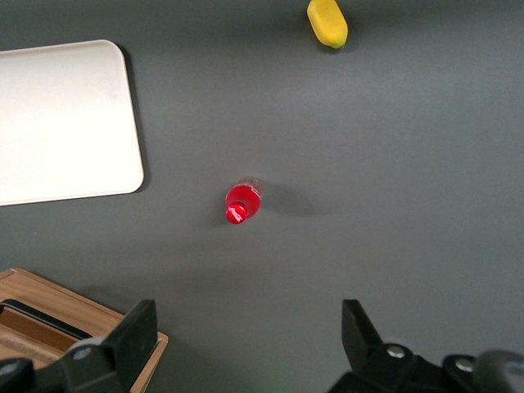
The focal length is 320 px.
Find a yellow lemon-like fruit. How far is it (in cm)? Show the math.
Location: (327, 22)
Opposite edges: (313, 30), (344, 16)
Apparent size = sqrt((344 - 313)^2 + (30 - 16)^2) = 34 px
Physical size ≈ 5.3 cm
Depth = focal length * physical size / apparent size = 320 * 5.3 / 34 = 49.9 cm
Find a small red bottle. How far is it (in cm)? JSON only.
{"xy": [242, 201], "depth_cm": 43.2}
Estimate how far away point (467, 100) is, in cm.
56.2
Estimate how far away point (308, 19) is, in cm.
54.4
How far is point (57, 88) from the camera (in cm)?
56.9
